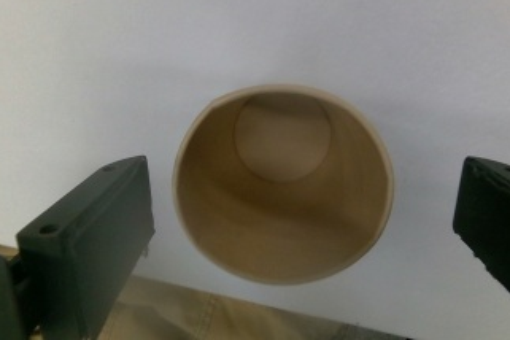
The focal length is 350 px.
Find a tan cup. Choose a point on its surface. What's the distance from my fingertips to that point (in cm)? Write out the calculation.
Where the fingertips would meet: pixel (298, 169), depth ≈ 11.2 cm
Tan cup: pixel (285, 181), depth ≈ 19.4 cm
Ahead = object depth − fingertip depth = 19.4 − 11.2 = 8.2 cm
Right of the fingertips ≈ -0.1 cm
Down from the fingertips ≈ 1.2 cm
Distance = √(ahead² + right² + down²) = √(8.2² + (-0.1)² + 1.2²) = 8.3 cm
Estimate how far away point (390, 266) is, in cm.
21.1
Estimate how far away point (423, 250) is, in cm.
20.7
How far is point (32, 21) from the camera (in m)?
0.180
